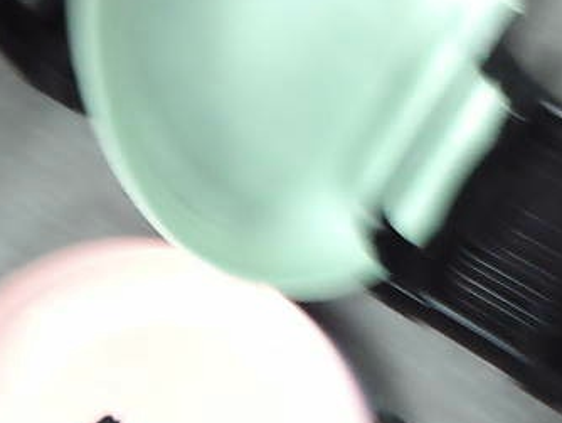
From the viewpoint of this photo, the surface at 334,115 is 33.5 cm away.
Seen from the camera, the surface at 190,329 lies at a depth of 34.8 cm.
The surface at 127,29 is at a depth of 27.6 cm.
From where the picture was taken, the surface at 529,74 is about 33.4 cm away.
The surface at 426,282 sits 31.7 cm from the camera.
